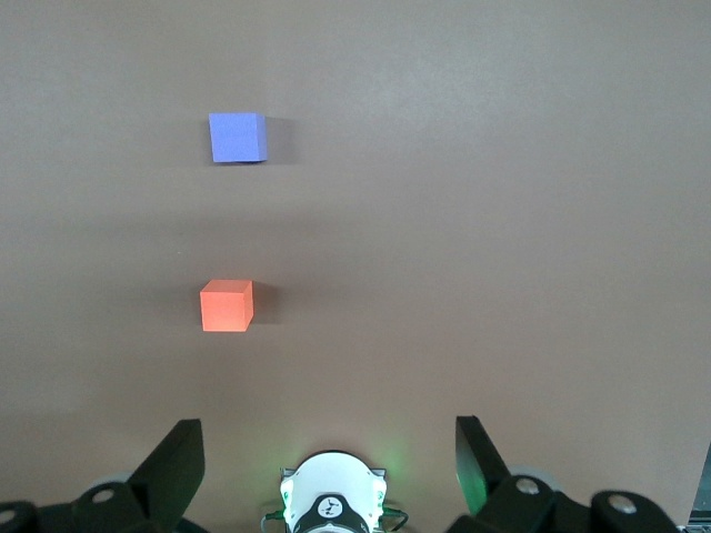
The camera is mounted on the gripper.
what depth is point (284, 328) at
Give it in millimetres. 691
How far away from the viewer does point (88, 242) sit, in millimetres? 647
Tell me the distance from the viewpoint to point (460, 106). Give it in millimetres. 599
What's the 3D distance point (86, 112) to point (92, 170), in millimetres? 79
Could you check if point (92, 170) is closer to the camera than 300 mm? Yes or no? No
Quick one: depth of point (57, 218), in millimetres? 636
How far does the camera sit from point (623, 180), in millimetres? 631
